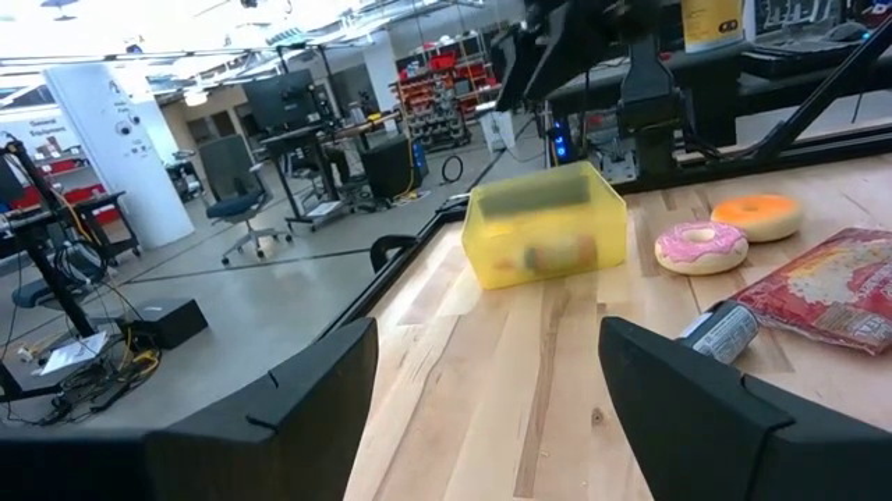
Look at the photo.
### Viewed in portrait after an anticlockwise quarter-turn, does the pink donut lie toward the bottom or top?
Top.

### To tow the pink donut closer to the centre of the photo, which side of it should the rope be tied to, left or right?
Left.

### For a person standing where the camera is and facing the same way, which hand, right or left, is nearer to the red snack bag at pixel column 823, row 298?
Right.

